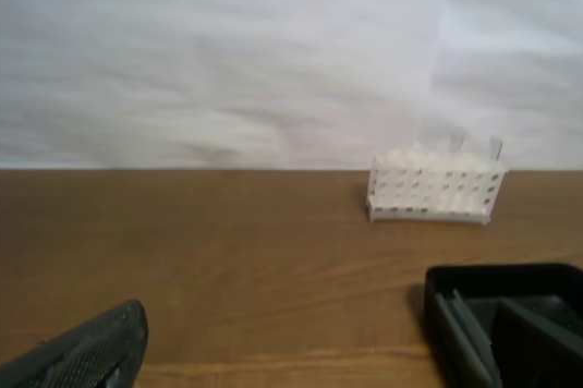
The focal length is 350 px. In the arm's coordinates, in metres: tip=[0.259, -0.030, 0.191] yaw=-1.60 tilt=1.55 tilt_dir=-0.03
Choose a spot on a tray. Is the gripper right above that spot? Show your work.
Tray: pixel (526, 281)
Going straight down, the gripper lands: below the picture
Error right in the picture ≈ 0.233 m
Error up in the picture ≈ 0.234 m
Picture right, in the arm's axes = (cos(yaw), sin(yaw)) = (cos(-1.60), sin(-1.60)) = (-0.029, -1.000)
Picture up, in the arm's axes = (-sin(yaw), cos(yaw)) = (1.000, -0.029)
Move = error right · picture right + error up · picture up = 0.233 · (-0.029, -1.000) + 0.234 · (1.000, -0.029) = (0.227, -0.240) m
Target = tip + move = (0.259, -0.030) + (0.227, -0.240) = (0.486, -0.270) m
Distance to move = √(0.227² + (-0.240)²) = 0.330 m
Lined up (within 0.02 m)? 0.330 ≥ 0.02, so no
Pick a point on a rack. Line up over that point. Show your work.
Rack: pixel (435, 185)
Going straight down, the gripper lands: below the picture
Error right in the picture ≈ 0.162 m
Error up in the picture ≈ 0.379 m
Picture right, in the arm's axes = (cos(yaw), sin(yaw)) = (cos(-1.60), sin(-1.60)) = (-0.029, -1.000)
Picture up, in the arm's axes = (-sin(yaw), cos(yaw)) = (1.000, -0.029)
Move = error right · picture right + error up · picture up = 0.162 · (-0.029, -1.000) + 0.379 · (1.000, -0.029) = (0.374, -0.173) m
Target = tip + move = (0.259, -0.030) + (0.374, -0.173) = (0.633, -0.203) m
Distance to move = √(0.374² + (-0.173)²) = 0.412 m
Lined up to begin with (within 0.02 m)? 0.412 ≥ 0.02, so no
